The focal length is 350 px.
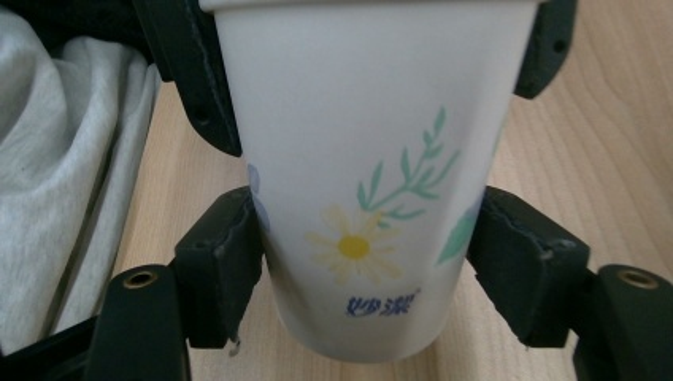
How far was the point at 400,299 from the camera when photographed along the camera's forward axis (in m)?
0.08

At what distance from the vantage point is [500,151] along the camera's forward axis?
16.6 centimetres

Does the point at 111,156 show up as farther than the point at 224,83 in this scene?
Yes

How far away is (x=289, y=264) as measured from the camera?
0.257ft

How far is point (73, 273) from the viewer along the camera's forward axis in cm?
17.3

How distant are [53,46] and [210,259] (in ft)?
0.96

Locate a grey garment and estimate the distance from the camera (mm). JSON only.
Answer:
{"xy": [54, 183], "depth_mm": 174}

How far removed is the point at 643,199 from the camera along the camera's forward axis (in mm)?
147

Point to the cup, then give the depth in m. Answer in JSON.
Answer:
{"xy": [369, 183], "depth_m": 0.062}

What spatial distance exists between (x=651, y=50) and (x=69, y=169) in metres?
0.31

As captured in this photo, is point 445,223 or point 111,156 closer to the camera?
point 445,223

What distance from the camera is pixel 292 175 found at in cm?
6.4

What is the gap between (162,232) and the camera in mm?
177

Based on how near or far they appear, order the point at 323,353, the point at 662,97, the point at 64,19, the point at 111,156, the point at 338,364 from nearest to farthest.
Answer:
1. the point at 323,353
2. the point at 338,364
3. the point at 662,97
4. the point at 111,156
5. the point at 64,19

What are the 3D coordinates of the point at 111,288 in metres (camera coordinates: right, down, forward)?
(-0.040, 0.018, 0.061)

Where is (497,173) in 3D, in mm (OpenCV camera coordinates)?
(76, -8, 162)

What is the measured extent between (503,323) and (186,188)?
0.540 ft

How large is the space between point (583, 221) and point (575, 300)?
3.97 inches

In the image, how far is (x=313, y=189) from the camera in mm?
64
